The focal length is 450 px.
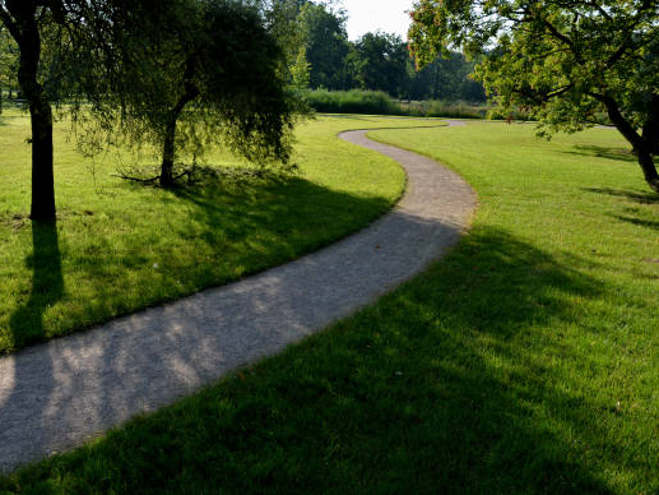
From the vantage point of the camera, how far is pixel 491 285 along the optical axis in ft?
21.7

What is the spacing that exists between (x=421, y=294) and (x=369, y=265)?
4.88 ft

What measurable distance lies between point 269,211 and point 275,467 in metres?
7.95

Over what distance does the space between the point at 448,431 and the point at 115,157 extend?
687 inches

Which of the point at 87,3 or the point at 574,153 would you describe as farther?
the point at 574,153

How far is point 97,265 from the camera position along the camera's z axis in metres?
6.98

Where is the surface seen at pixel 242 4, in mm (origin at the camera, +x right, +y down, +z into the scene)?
(-2136, -5990, 11152)

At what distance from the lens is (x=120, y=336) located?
505 centimetres

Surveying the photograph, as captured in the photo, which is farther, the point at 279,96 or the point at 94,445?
the point at 279,96

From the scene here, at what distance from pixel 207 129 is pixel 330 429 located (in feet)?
33.5

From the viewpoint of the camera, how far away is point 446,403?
3842 mm

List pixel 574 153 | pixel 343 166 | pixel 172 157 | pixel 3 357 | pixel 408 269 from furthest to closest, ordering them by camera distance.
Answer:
pixel 574 153 > pixel 343 166 > pixel 172 157 > pixel 408 269 > pixel 3 357

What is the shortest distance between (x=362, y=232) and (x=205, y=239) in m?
3.16

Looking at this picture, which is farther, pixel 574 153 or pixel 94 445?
pixel 574 153

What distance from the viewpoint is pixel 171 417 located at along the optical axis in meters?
3.64

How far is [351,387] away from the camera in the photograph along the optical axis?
4.07 metres

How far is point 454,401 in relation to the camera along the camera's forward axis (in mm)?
3879

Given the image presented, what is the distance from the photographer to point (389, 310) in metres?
5.67

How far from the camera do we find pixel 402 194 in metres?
13.3

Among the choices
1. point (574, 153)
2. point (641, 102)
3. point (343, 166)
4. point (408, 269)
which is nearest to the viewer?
point (408, 269)

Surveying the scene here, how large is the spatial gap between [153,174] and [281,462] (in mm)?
12888

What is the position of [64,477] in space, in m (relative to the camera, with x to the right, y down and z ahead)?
(-1.78, 1.55, 3.04)

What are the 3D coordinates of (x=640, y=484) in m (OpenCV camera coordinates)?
(2.13, 1.62, 3.09)
